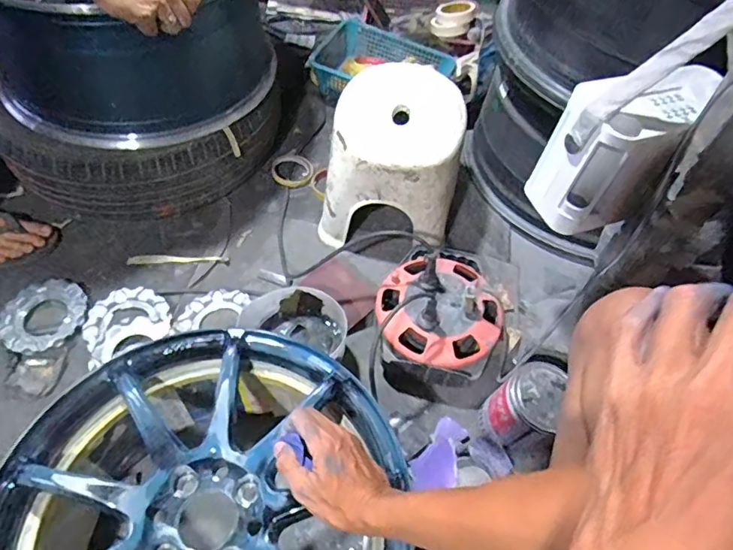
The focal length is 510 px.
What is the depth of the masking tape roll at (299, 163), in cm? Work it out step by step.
Edges: (270, 171), (314, 171)
Physical span: about 9.3 cm
Span in the image = 314 - 270 = 44 px
Distance from the camera = focal length * physical span / span in the image = 510 * 9.3 / 44 = 107.8 cm
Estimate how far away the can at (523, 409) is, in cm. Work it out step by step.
Edges: (530, 360), (530, 471)
Physical span: about 16.6 cm
Span in the image = 471 - 360 = 111 px
Distance from the camera = focal length * physical span / span in the image = 510 * 16.6 / 111 = 76.3 cm
